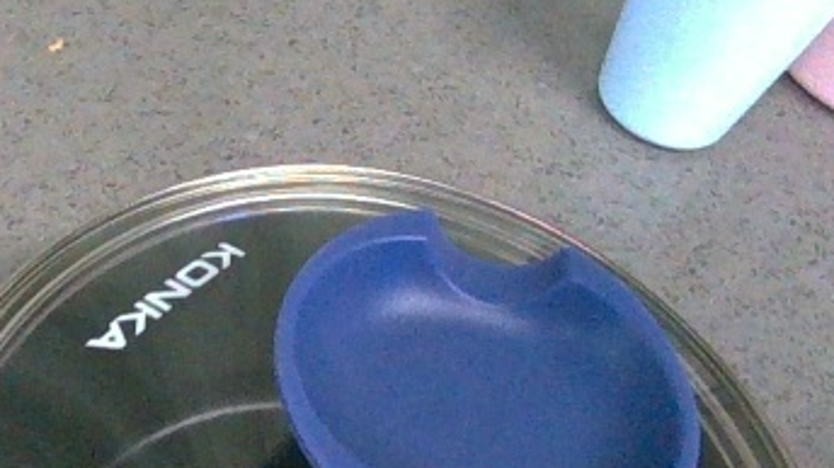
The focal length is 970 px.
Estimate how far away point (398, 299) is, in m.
0.14
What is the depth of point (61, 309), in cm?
18.2
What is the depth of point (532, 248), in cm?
21.4
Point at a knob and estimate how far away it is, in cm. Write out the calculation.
Pixel: (486, 391)
Opposite edges: (274, 351), (698, 453)
Size in the image = √((698 - 274)² + (453 - 351)²) = 436 px
Real size ≈ 5.8 cm
Distance from the camera = focal length × real size / size in the image = 970 × 5.8 / 436 = 12.9 cm
